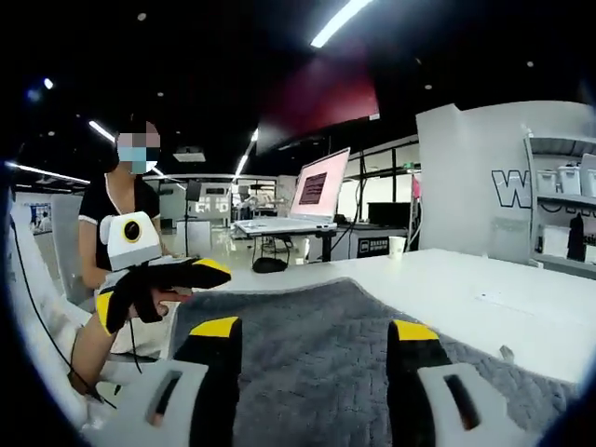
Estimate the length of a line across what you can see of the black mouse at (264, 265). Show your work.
Actual size ≈ 9.5 cm
Edges: (253, 265), (287, 265)
Size in the image = 287 − 253 = 34 px
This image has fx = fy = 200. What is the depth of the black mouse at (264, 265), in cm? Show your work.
Depth = focal length × actual size ÷ size in the image = 200 × 9.5 ÷ 34 = 55.9 cm
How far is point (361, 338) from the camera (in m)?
0.223
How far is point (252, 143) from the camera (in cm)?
414.4
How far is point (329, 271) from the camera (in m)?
0.548
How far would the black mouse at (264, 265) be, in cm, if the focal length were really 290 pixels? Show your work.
Depth = focal length × actual size ÷ size in the image = 290 × 9.5 ÷ 34 = 81.0 cm
